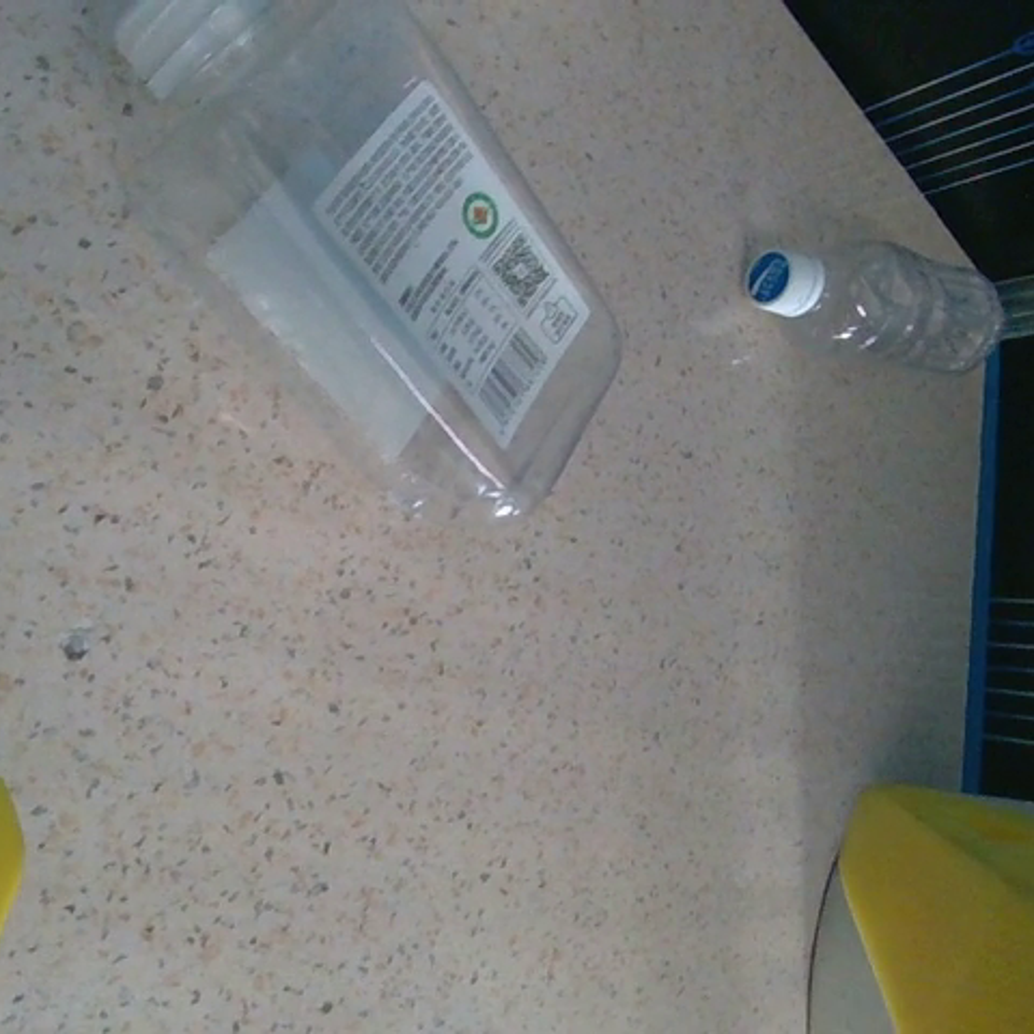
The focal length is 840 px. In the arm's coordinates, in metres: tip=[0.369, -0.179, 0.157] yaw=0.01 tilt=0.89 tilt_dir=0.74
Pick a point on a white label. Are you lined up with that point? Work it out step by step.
White label: pixel (414, 210)
Where the gripper would land if lowered vertically: (26, 691)
Error right in the picture ≈ 0.076 m
Error up in the picture ≈ 0.123 m
Picture right, in the arm's axes = (cos(yaw), sin(yaw)) = (cos(0.01), sin(0.01)) = (1.000, 0.010)
Picture up, in the arm's axes = (-sin(yaw), cos(yaw)) = (-0.010, 1.000)
Move = error right × picture right + error up × picture up = 0.076 × (1.000, 0.010) + 0.123 × (-0.010, 1.000) = (0.075, 0.124) m
New position = tip + move = (0.369, -0.179) + (0.075, 0.124) = (0.444, -0.055) m
Distance to move = √(0.075² + 0.124²) = 0.145 m
Lined up (within 0.02 m)? 0.145 ≥ 0.02, so no
